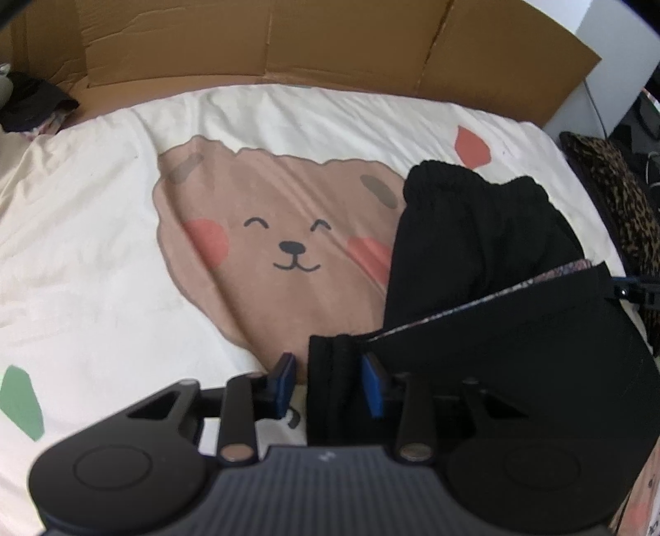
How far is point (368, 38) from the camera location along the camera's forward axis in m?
0.273

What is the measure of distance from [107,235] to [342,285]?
0.160m

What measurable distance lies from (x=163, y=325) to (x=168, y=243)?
52mm

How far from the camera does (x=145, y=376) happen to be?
134 millimetres

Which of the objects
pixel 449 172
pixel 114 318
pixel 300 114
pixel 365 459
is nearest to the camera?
pixel 365 459

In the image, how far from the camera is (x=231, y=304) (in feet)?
0.525

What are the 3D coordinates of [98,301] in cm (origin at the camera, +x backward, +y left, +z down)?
(-14.4, 13.8, 0.8)

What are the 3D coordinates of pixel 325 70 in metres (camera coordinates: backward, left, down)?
(-0.316, 0.005, -0.280)

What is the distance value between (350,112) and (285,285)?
0.694ft

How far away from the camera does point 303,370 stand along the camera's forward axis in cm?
15.0

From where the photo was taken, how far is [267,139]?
0.229 meters

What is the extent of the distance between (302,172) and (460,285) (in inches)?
5.46

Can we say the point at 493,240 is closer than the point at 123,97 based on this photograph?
Yes

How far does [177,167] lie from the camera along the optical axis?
0.197 m

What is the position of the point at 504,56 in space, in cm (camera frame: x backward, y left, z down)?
(-26.2, -23.1, -30.6)

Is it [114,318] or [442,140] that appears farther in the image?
[442,140]

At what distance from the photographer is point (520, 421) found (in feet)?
0.206

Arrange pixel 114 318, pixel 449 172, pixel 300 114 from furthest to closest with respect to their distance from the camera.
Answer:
pixel 300 114, pixel 449 172, pixel 114 318

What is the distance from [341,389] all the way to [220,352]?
0.064 metres

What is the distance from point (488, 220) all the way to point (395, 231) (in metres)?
0.065

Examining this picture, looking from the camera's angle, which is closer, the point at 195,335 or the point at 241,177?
the point at 195,335

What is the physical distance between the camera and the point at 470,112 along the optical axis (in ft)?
1.055

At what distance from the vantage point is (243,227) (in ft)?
0.601
